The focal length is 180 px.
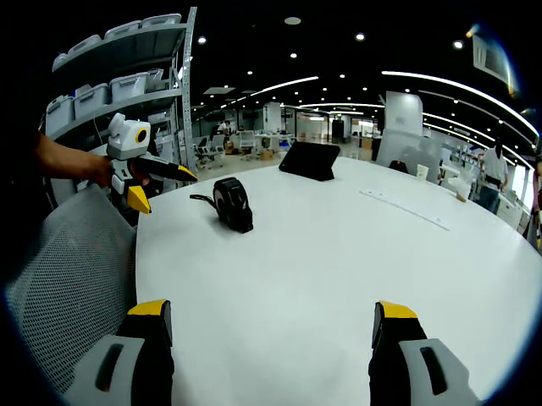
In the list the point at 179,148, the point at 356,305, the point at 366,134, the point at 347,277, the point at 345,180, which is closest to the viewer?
the point at 356,305

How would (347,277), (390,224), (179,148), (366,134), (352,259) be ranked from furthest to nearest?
(366,134) > (179,148) > (390,224) > (352,259) > (347,277)

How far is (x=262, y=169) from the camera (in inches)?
28.33

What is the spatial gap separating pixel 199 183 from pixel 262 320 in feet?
1.883

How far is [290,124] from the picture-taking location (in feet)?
15.914

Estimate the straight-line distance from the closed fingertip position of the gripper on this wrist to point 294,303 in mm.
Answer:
71

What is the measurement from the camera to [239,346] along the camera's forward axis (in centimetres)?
13.6

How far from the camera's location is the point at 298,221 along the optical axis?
342mm

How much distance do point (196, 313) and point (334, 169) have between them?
0.717 m

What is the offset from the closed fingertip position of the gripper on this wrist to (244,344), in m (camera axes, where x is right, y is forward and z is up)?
(-0.033, 0.013, -0.063)

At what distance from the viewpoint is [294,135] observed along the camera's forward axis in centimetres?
475.6

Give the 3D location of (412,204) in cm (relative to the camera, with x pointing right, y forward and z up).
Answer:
(39.3, 39.8, 3.2)

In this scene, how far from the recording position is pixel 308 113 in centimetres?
475.5

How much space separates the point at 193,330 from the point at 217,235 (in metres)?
0.182

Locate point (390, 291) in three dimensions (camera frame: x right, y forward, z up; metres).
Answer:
(0.148, 0.179, -0.097)

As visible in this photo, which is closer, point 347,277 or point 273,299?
point 273,299

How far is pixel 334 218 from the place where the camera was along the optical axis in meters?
0.345

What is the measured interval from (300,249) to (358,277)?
0.316 ft

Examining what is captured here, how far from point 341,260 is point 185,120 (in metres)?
1.105

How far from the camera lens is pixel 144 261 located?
0.240 metres

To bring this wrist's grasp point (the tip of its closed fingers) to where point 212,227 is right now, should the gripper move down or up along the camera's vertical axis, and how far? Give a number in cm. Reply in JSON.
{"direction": "up", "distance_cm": 3.9}

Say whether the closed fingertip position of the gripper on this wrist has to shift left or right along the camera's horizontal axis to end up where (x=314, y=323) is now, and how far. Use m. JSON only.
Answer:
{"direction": "right", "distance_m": 0.038}

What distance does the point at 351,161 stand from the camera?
2.953 feet

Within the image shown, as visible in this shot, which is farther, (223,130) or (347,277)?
(223,130)

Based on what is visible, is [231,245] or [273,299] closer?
[273,299]

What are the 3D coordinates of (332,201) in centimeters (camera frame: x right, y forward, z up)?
(14.0, 41.7, 3.3)

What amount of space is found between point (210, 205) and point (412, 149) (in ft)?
3.806
